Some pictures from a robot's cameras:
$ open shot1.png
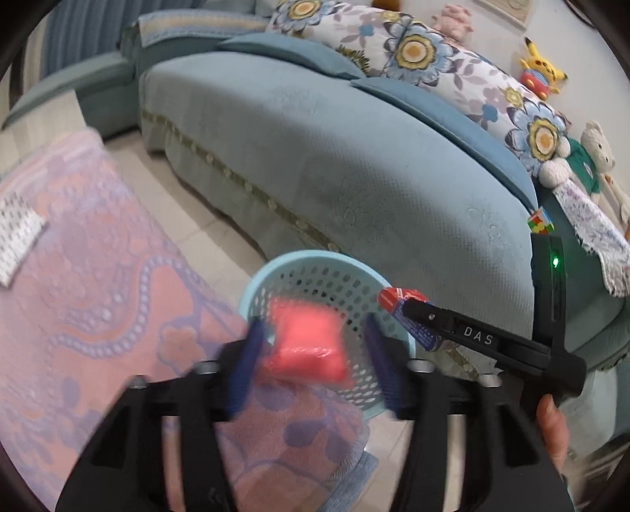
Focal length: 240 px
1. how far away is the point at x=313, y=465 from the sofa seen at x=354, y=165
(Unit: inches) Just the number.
15.0
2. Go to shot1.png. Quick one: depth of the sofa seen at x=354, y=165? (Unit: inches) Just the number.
14.3
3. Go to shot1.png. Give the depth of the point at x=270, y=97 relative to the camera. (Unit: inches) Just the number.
15.8
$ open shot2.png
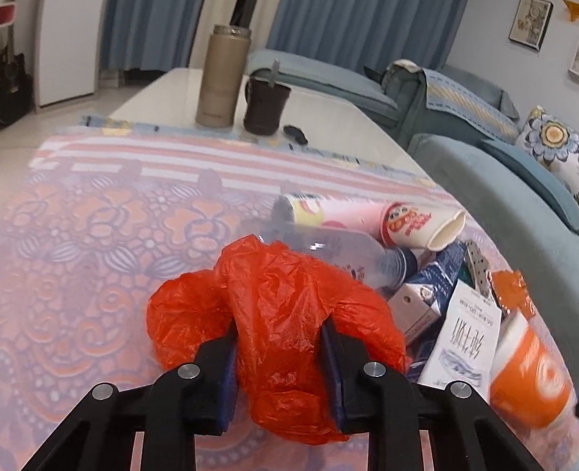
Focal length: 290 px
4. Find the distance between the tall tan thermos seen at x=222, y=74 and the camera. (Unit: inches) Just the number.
15.9
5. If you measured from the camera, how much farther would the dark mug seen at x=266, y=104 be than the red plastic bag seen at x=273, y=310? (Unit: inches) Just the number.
14.2
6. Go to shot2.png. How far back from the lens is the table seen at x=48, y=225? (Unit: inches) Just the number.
8.0
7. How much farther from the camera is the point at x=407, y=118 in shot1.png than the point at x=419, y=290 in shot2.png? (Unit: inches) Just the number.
12.3
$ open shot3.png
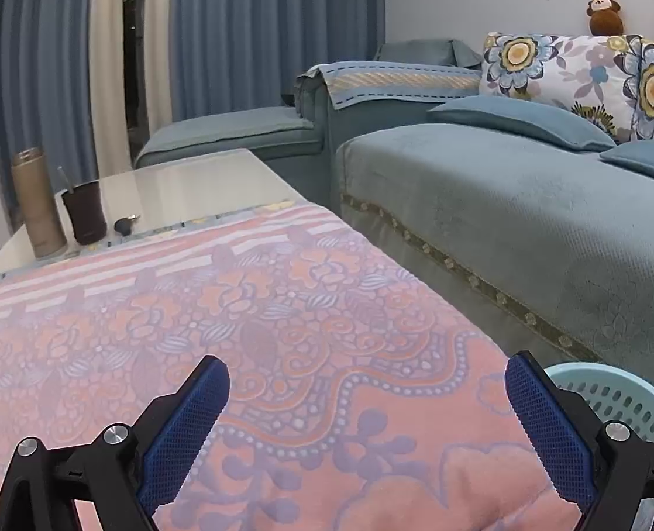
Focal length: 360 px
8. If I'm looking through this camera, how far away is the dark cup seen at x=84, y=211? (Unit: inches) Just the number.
19.8
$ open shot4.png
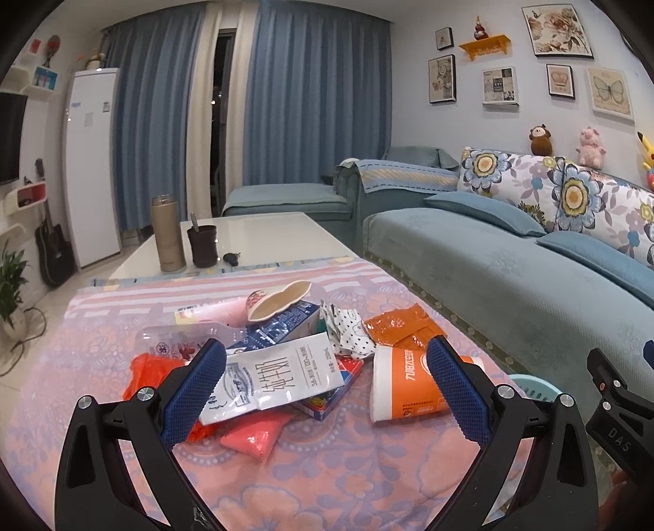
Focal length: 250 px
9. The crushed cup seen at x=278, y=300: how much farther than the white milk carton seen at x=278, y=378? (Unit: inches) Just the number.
3.6
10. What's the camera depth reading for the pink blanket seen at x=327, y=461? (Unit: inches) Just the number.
6.8
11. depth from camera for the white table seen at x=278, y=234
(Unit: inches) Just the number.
32.3
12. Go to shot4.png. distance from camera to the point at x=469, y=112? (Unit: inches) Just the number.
53.4
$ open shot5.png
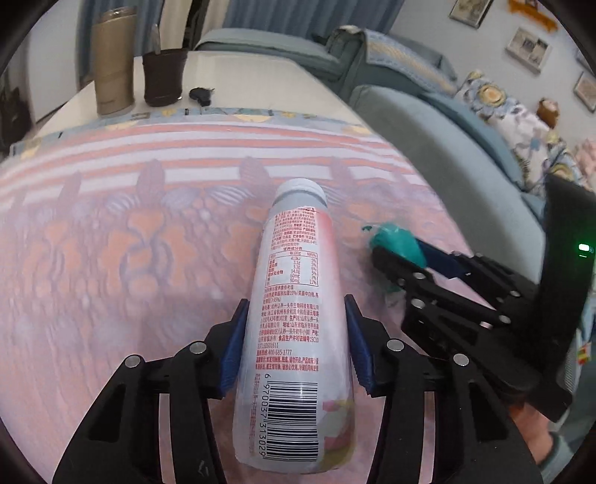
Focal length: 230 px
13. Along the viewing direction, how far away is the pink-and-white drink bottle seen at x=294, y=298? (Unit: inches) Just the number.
3.7
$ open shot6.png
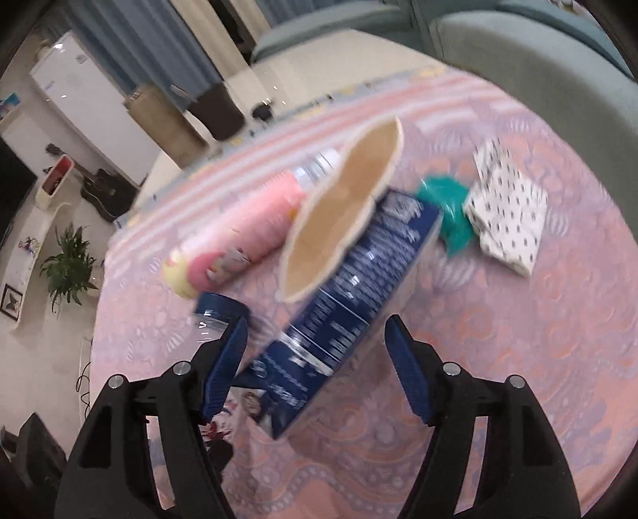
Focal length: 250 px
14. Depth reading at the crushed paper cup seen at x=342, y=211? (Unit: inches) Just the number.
3.8
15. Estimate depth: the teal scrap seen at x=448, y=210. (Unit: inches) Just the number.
5.1
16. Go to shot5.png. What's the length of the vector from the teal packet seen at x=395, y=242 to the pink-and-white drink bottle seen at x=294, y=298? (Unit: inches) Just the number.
4.1
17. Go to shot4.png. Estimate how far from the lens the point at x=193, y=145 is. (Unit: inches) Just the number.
70.6
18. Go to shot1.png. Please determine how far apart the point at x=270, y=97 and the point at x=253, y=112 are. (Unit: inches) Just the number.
1.9
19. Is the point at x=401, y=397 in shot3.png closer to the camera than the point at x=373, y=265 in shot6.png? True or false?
False
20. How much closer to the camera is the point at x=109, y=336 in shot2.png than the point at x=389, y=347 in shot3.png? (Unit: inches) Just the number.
4.4
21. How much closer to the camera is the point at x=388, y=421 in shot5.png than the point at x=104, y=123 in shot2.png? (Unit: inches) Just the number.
13.4
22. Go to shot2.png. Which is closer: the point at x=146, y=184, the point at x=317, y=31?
point at x=146, y=184
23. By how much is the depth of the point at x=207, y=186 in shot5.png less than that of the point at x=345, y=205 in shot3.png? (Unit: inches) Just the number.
41.2
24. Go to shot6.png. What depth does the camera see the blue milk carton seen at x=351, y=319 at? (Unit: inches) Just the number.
3.7
